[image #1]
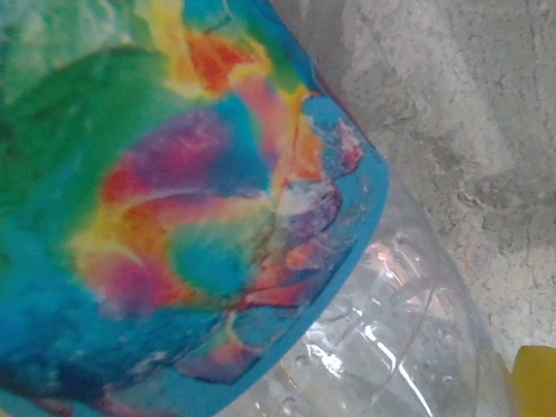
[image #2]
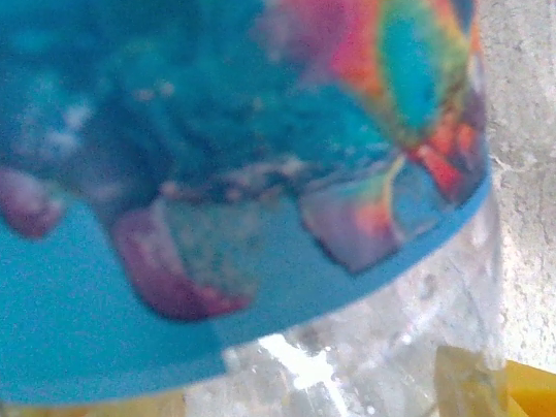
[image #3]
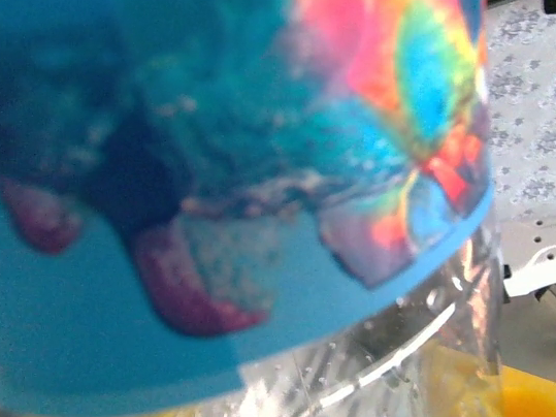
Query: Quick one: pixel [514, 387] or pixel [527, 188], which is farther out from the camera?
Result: pixel [527, 188]
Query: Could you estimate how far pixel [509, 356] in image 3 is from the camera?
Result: 0.548m
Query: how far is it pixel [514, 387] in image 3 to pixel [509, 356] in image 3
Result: 0.589m
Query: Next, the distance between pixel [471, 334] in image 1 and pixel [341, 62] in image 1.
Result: 0.093m
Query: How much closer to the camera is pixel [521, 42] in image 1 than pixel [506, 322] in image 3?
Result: 0.487m
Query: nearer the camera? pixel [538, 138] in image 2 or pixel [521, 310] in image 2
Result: pixel [538, 138] in image 2
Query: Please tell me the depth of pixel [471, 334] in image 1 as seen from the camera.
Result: 0.125m
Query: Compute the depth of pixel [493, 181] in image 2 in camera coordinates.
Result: 0.120m
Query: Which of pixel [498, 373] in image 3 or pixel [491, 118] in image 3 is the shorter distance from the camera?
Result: pixel [498, 373] in image 3
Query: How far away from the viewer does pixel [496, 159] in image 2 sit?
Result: 0.118m
